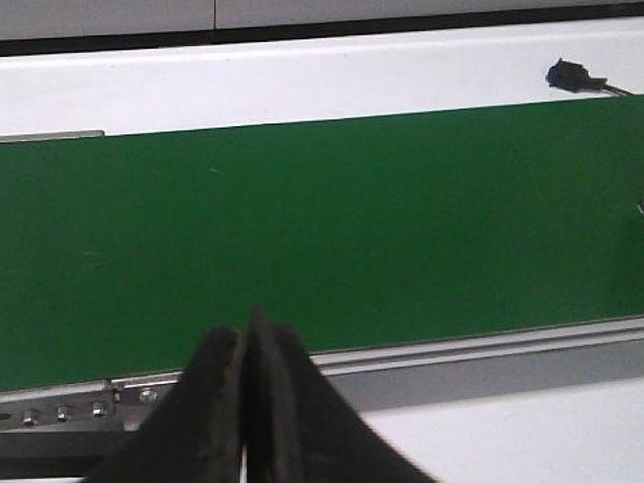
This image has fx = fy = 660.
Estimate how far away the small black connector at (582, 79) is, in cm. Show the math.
Actual size ≈ 6.5 cm
Edge pixels: (548, 71), (628, 91)
Size in pixels = √((628 - 548)² + (91 - 71)²) = 82 px
Depth = focal length · actual size / size in pixels = 660 · 6.5 / 82 = 52.3 cm
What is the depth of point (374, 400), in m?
0.349
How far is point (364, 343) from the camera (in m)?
0.303
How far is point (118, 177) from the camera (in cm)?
36.0
